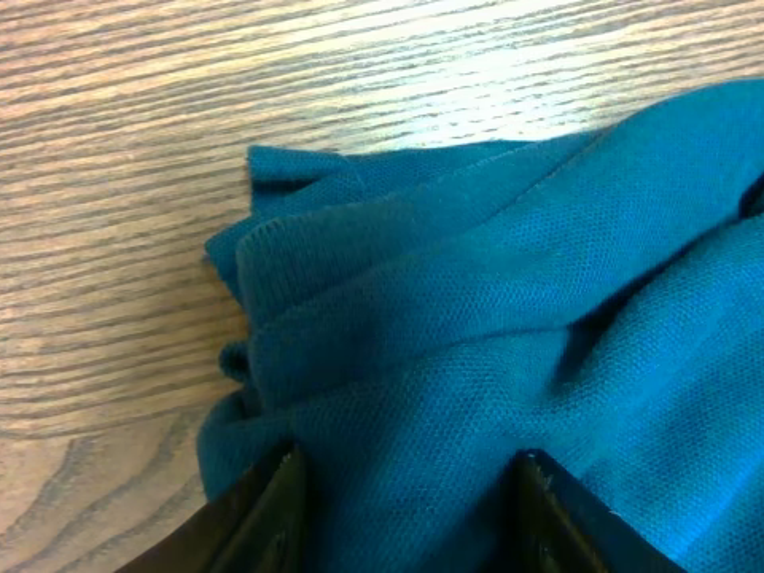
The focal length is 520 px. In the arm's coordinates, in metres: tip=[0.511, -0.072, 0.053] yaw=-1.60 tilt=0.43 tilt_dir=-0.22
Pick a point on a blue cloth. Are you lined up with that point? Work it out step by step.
Blue cloth: pixel (621, 296)
Going straight down, the gripper lands at: (410, 470)
Error right in the image ≈ 0.047 m
Error up in the image ≈ 0.031 m
Image right, in the arm's axes = (cos(yaw), sin(yaw)) = (cos(-1.60), sin(-1.60)) = (-0.029, -1.000)
Image up, in the arm's axes = (-sin(yaw), cos(yaw)) = (1.000, -0.029)
Move = error right · image right + error up · image up = 0.047 · (-0.029, -1.000) + 0.031 · (1.000, -0.029) = (0.030, -0.048) m
Goal = tip + move = (0.511, -0.072) + (0.030, -0.048) = (0.541, -0.120) m
Distance to move = √(0.030² + (-0.048)²) = 0.057 m
Lined up (within 0.02 m)? 0.057 ≥ 0.02, so no
